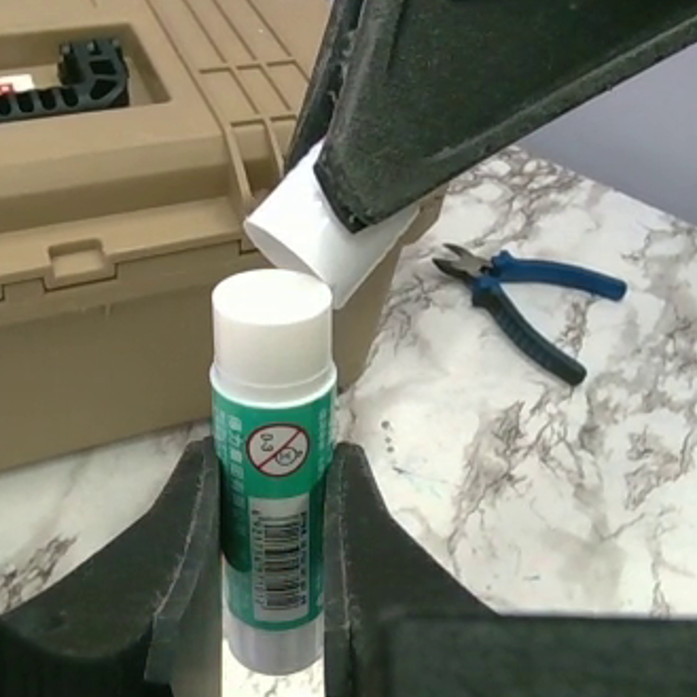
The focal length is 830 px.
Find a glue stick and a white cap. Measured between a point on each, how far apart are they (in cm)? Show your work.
Glue stick: pixel (274, 376), depth ≈ 11.8 cm
White cap: pixel (293, 227), depth ≈ 12.3 cm
Gap in the image plane ≈ 2.2 cm
Depth gap = 12.3 − 11.8 = 0.5 cm
Distance = √(gap in the image plane² + depth gap²) = √(2.2² + 0.5²) = 2.3 cm
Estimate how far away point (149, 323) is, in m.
0.429
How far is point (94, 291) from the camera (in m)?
0.374
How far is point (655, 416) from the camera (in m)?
0.588
